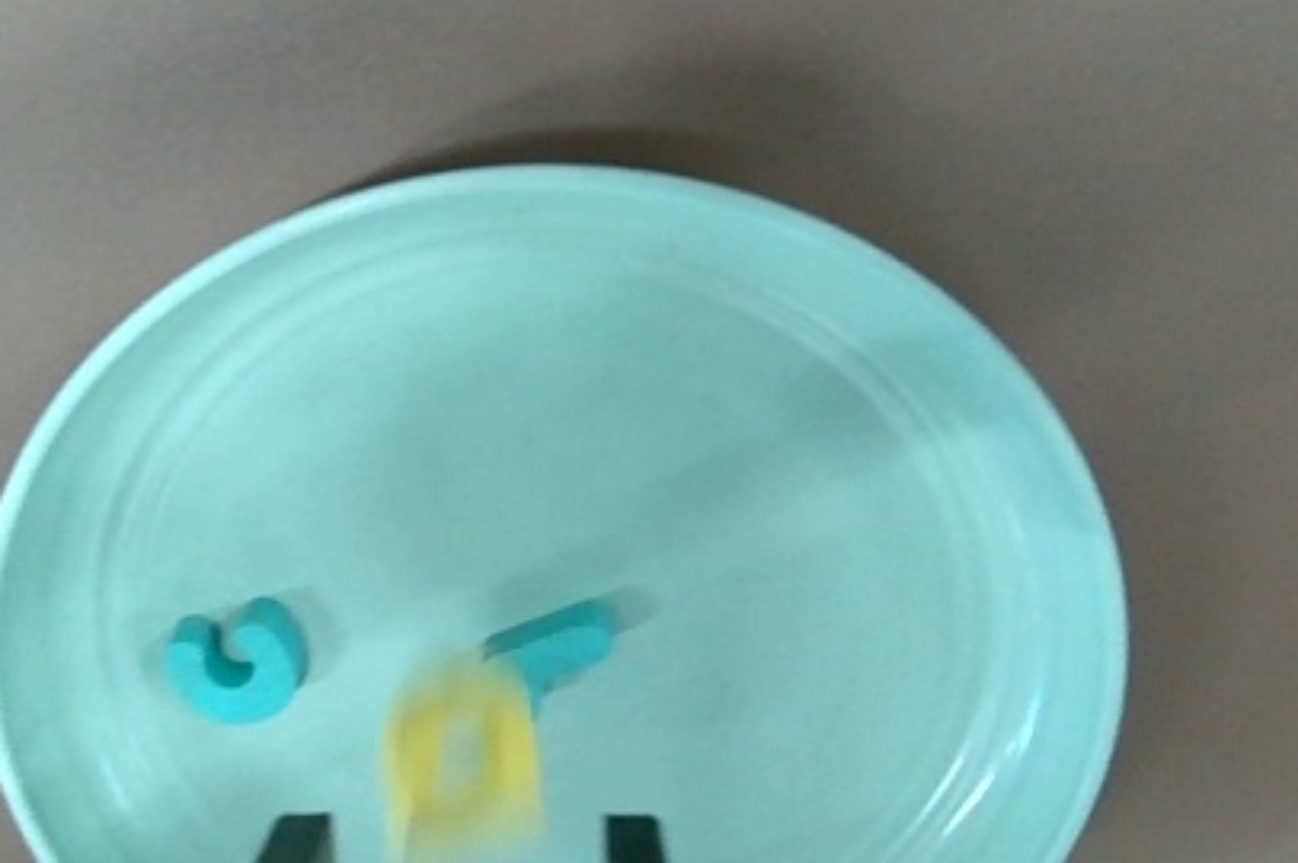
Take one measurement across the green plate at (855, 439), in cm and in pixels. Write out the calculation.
Physical size ≈ 19.3 cm
Edge pixels: (18, 820), (1070, 437)
Size in the image = √((1070 − 18)² + (820 − 437)²) = 1120 px
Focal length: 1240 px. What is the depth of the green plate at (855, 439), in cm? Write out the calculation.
Depth = focal length × physical size / size in the image = 1240 × 19.3 / 1120 = 21.4 cm
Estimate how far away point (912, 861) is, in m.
0.24
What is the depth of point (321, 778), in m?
0.24
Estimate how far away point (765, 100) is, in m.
0.20
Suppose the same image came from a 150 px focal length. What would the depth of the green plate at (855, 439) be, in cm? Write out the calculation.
Depth = focal length × physical size / size in the image = 150 × 19.3 / 1120 = 2.6 cm
